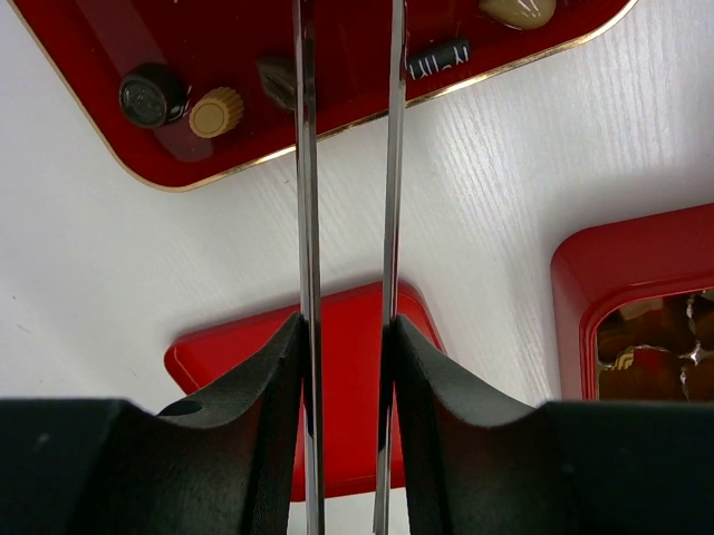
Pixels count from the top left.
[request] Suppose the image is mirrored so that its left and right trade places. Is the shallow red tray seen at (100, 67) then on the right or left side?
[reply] right
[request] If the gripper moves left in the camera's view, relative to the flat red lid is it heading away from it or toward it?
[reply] toward it
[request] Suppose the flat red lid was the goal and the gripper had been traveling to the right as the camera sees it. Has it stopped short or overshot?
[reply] overshot
